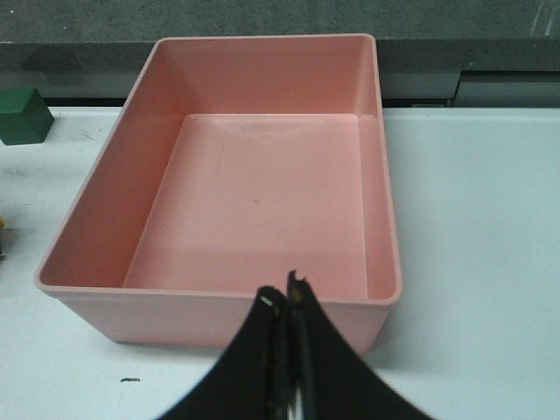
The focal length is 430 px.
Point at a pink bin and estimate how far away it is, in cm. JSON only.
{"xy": [238, 174], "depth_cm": 47.3}
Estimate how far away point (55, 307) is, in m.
0.384
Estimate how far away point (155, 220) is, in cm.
43.8
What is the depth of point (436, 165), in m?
0.466
